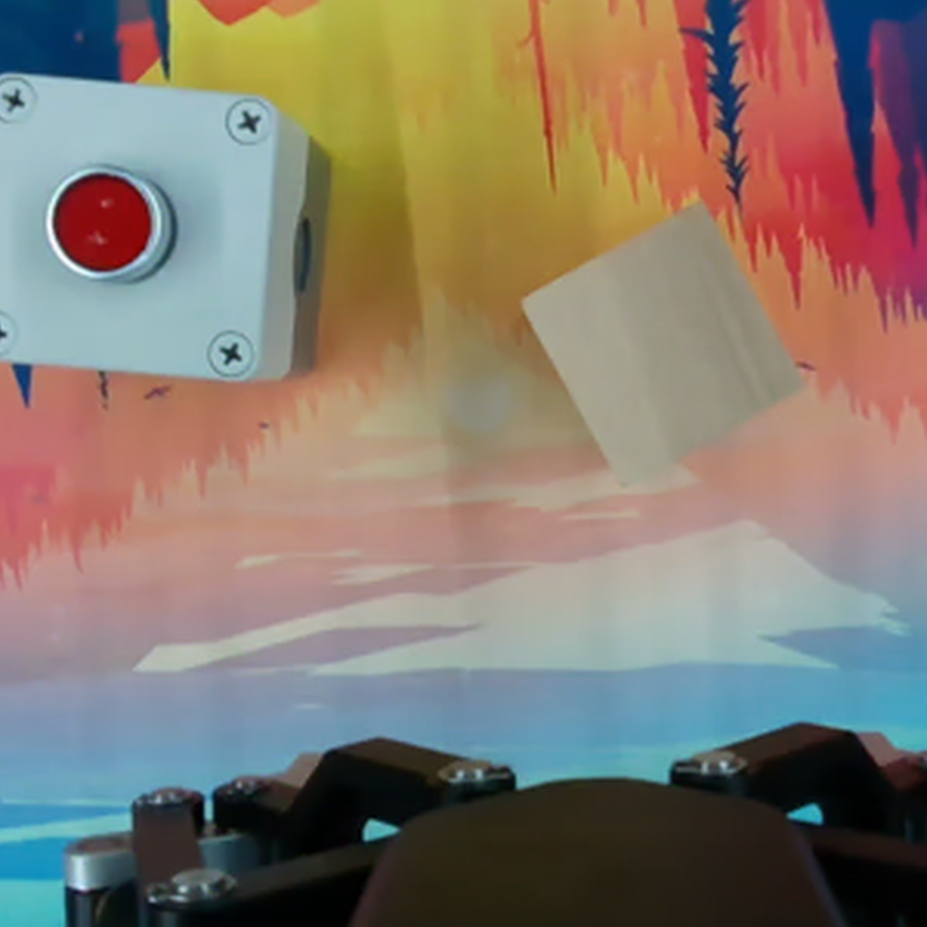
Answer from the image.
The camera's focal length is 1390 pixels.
true width of the block at (656, 329): 5.9cm
